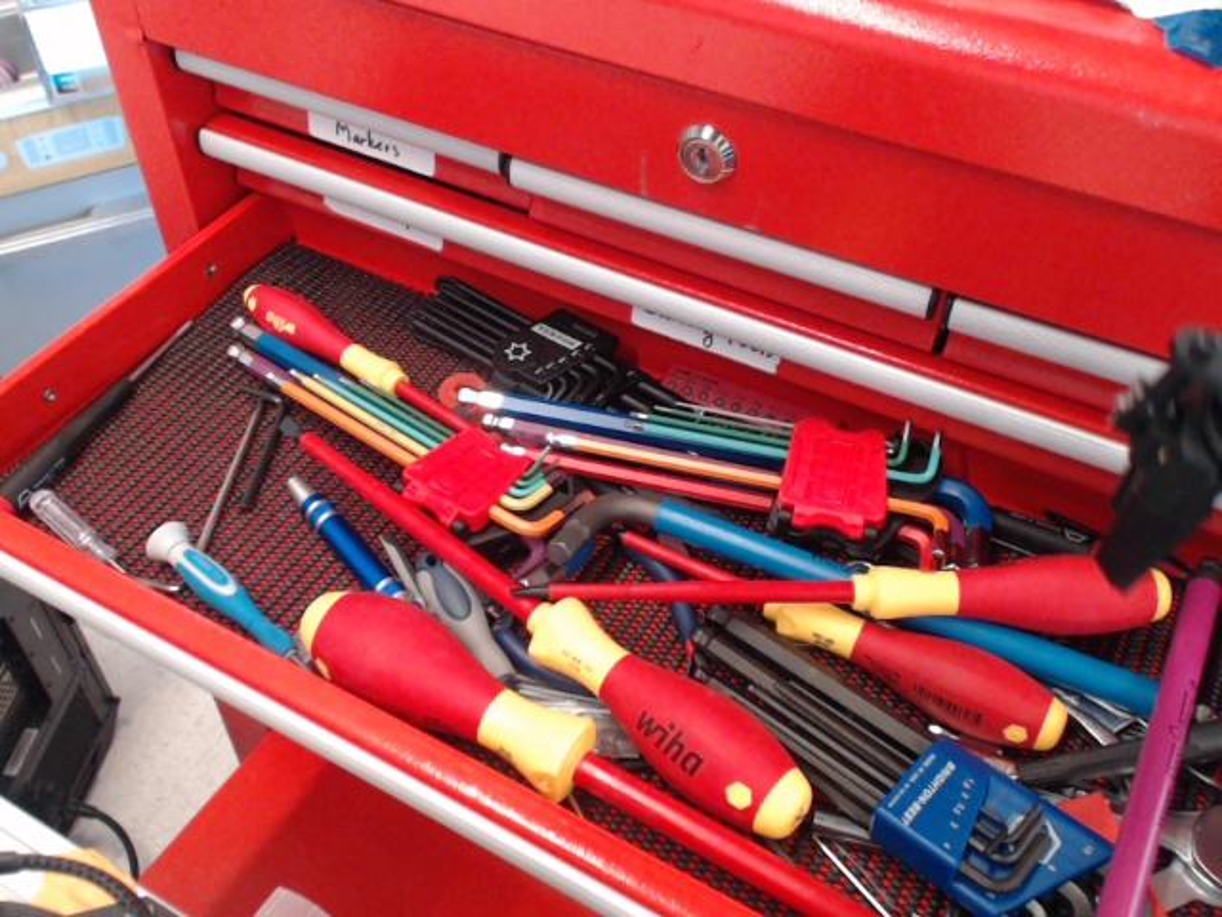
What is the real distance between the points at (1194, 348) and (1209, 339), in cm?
0.6
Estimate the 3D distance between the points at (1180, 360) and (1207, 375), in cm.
0.6
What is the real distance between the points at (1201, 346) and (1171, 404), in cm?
1.9
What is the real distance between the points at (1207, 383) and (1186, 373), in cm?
0.6
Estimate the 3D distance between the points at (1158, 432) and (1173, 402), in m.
0.008
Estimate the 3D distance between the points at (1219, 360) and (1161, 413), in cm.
1.8
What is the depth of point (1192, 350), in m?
0.247
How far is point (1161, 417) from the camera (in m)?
0.260
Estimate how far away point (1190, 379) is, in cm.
25.3
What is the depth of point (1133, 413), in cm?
26.3
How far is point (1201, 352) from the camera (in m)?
0.248
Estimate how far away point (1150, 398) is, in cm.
26.2
